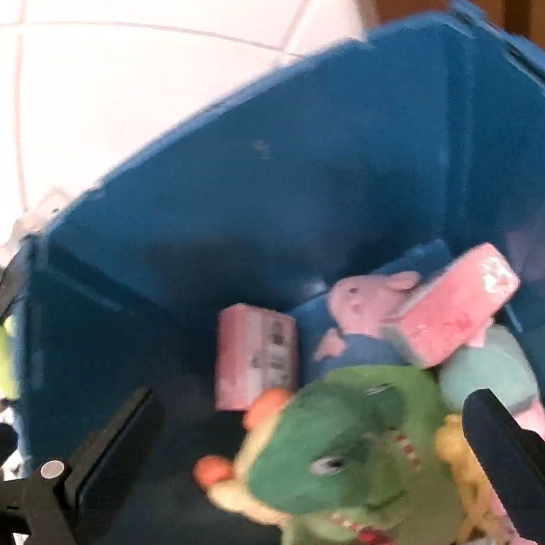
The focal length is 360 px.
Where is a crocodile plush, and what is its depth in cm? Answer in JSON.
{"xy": [357, 431], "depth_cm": 23.9}
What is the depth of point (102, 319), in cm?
28.3
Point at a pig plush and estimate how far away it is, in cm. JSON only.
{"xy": [363, 297], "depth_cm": 38.1}
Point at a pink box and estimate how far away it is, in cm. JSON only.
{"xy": [254, 358], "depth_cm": 37.5}
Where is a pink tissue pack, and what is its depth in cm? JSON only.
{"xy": [456, 317], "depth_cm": 28.1}
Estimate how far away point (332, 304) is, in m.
0.417
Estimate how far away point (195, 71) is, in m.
0.475
